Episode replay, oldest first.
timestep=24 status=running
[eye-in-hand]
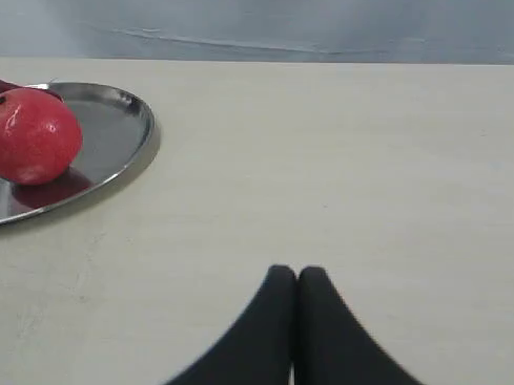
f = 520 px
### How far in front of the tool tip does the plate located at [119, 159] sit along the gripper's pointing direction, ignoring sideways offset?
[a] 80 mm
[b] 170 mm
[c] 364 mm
c

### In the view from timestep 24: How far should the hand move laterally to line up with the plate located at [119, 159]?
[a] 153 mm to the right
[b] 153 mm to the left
b

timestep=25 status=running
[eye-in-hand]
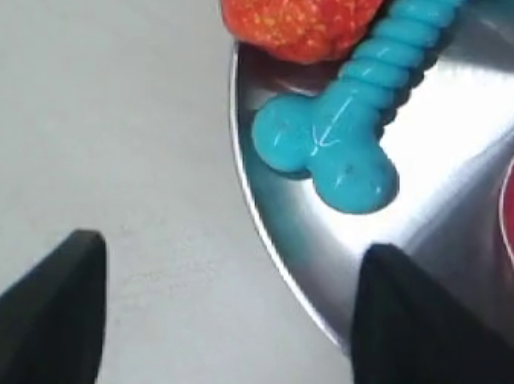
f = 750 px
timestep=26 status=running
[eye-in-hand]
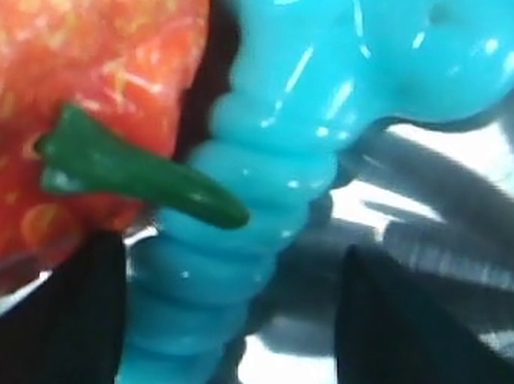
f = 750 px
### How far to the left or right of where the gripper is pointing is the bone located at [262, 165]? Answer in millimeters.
5 mm to the right

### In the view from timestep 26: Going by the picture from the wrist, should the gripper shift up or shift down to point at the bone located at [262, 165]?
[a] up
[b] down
a

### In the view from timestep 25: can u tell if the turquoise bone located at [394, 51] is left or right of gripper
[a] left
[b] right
b

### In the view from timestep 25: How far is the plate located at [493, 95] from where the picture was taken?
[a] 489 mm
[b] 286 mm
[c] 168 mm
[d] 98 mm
b

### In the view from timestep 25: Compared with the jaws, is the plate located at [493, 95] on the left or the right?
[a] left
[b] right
b

